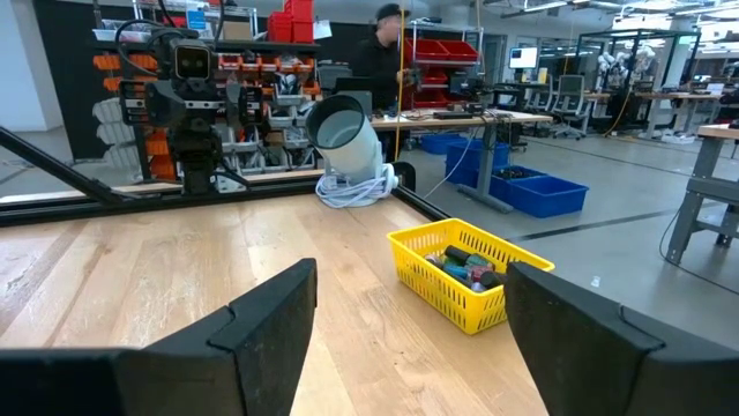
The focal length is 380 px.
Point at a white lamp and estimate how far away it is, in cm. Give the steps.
Location: (358, 180)
Endpoints: (319, 103), (365, 205)
Span in the image = √((365 − 319)² + (205 − 103)²) = 112 px
True span ≈ 20.0 cm
Distance = focal length × true span / span in the image = 380 × 20.0 / 112 = 67.9 cm
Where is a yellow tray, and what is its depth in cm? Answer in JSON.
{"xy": [473, 310], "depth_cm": 34.3}
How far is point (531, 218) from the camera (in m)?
2.783
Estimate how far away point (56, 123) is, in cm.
429.1
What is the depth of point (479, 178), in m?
3.086
